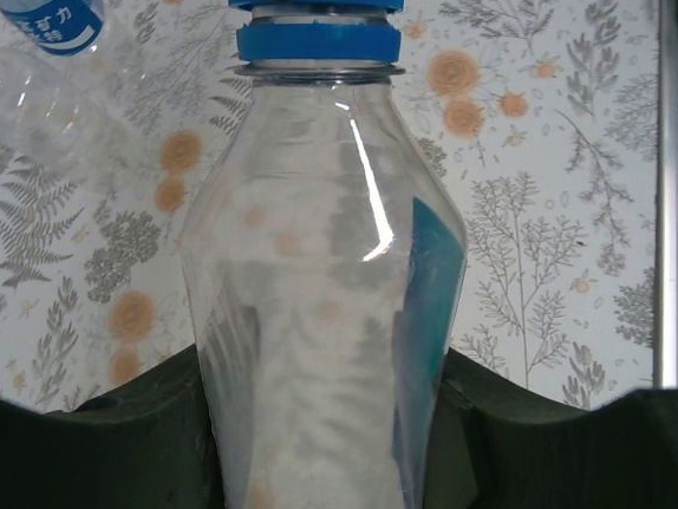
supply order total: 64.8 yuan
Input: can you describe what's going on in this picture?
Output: a clear plastic bottle with a blue cap sits between two dark gripper fingers, over a pale surface printed with grey plants and orange flowers. another clear bottle with a blue label is partly visible at the top left.
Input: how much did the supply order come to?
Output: 64.8 yuan
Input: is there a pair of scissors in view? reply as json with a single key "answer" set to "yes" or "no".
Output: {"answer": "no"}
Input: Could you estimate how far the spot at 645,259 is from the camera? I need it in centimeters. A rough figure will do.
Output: 32
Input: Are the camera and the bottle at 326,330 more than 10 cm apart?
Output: nope
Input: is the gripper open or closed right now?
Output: it's closed around something, with the fingers held apart by it.
